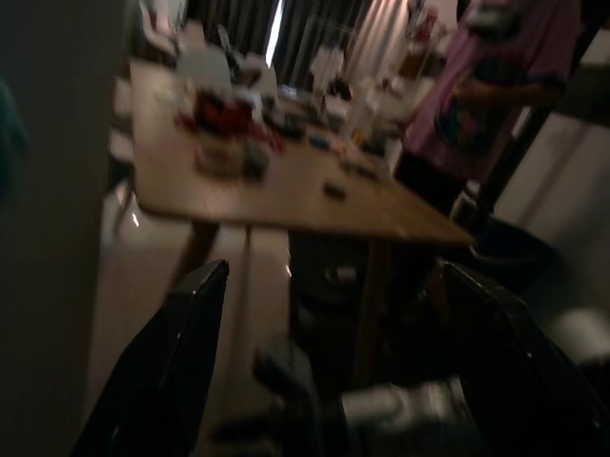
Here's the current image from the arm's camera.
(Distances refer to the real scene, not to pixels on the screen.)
[request] Between the point at column 454, row 114 and the point at column 486, row 49, how far is it? Round it. Say it as you would aloud.
[reply] Nineteen centimetres
[request] Based on this photo, what's the distance between the point at column 544, row 358 and the point at column 407, row 149? Round it. Say it as you would aloud.
[reply] One hundred twenty-one centimetres
[request] Give the depth of the point at column 555, row 17 relative to the camera. Round it. Say it as you would aloud.
[reply] Ninety-seven centimetres
[request] So how far away from us is the point at column 480, row 125 in this picture? Round it. Say it as you would aloud.
[reply] One hundred ten centimetres
[request] How far from the camera would you say the point at column 486, row 49 is? Round it. Say it as you would aloud.
[reply] One hundred seven centimetres
